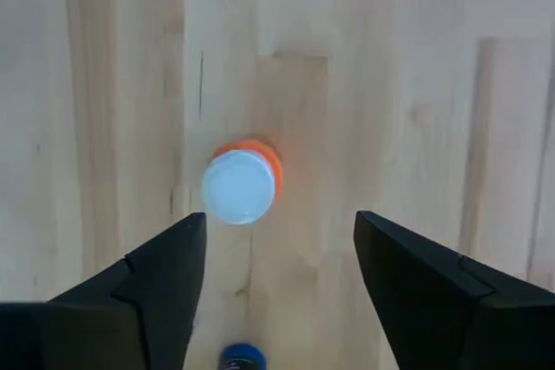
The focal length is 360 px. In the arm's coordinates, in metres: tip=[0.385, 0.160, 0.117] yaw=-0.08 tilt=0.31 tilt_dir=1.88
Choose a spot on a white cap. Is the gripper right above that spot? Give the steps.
White cap: pixel (239, 177)
Spot straight below the gripper: (294, 183)
Offset right in the picture ≈ -0.019 m
Offset up in the picture ≈ 0.014 m
Picture right, in the arm's axes = (cos(yaw), sin(yaw)) = (cos(-0.08), sin(-0.08)) = (0.997, -0.080)
Picture up, in the arm's axes = (-sin(yaw), cos(yaw)) = (0.080, 0.997)
Move = offset right * picture right + offset up * picture up = -0.019 * (0.997, -0.080) + 0.014 * (0.080, 0.997) = (-0.018, 0.015) m
Goal = tip + move = (0.385, 0.160) + (-0.018, 0.015) = (0.367, 0.175) m
Distance to move = sqrt((-0.018)^2 + 0.015^2) = 0.023 m
Lined up (within 0.02 m)? 0.023 >= 0.02, so no
